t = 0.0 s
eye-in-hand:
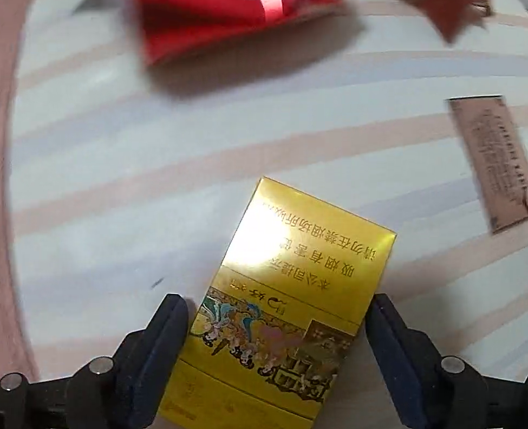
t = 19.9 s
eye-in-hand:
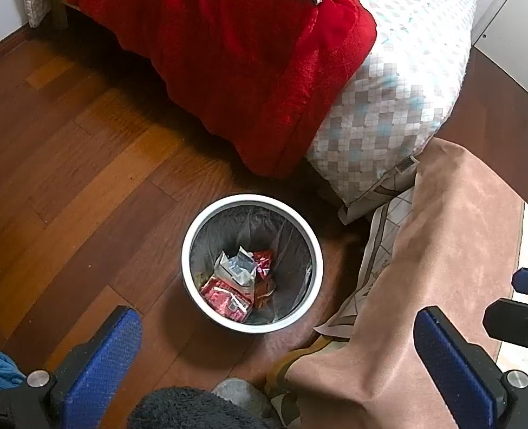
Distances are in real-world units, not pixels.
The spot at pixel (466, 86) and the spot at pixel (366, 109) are 147.7 cm apart.
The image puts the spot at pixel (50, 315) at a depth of 65.9 cm.
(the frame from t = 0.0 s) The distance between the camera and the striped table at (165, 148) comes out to 14.1 cm.
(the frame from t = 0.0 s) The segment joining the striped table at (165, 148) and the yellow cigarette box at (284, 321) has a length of 8.9 cm.
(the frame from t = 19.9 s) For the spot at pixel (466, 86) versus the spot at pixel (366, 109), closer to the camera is the spot at pixel (366, 109).
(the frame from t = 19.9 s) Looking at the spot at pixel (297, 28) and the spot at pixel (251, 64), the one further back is the spot at pixel (251, 64).
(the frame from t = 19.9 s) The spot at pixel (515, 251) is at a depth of 49.3 cm.
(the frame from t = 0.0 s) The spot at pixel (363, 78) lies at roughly 15.4 cm from the camera.
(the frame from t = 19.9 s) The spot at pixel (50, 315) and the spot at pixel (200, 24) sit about 77.2 cm from each other.
